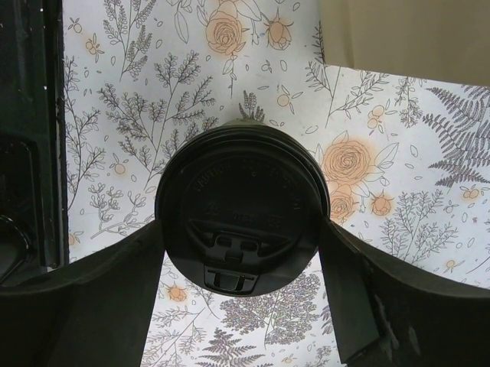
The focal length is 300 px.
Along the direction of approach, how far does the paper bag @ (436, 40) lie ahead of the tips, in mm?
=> Approx. 14 mm.
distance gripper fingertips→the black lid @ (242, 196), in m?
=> 0.019 m.
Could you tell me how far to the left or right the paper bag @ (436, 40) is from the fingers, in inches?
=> For the paper bag @ (436, 40): 2.4 in right.
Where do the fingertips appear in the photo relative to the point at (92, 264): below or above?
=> The fingertips appear above the point at (92, 264) in the photo.
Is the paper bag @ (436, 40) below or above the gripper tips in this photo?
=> The paper bag @ (436, 40) appears above the gripper tips in the photo.
